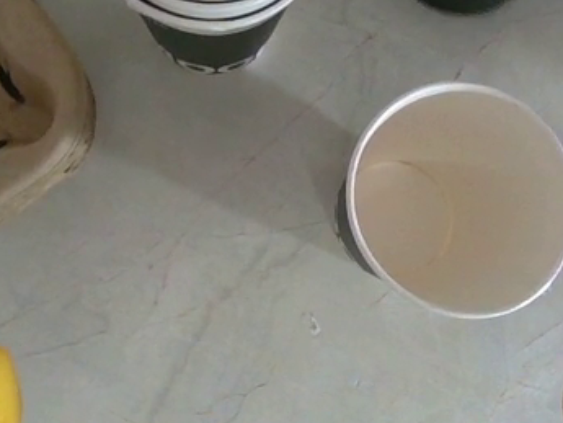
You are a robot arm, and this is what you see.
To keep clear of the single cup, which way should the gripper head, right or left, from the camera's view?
Left.
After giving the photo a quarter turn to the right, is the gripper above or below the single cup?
Above.
